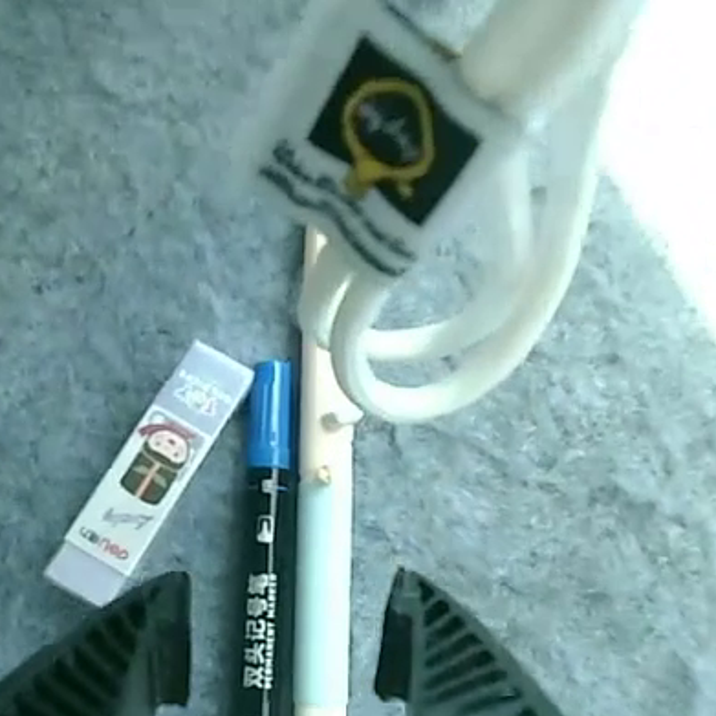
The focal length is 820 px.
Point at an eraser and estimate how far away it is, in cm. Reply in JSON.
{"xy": [151, 473], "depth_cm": 17.5}
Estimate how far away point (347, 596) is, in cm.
18.1
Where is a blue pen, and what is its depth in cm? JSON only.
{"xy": [264, 607], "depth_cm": 17.8}
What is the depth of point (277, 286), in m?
0.202
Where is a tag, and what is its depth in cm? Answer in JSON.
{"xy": [385, 119], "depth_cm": 8.9}
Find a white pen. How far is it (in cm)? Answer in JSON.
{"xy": [319, 607], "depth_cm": 17.9}
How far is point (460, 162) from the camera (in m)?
0.087
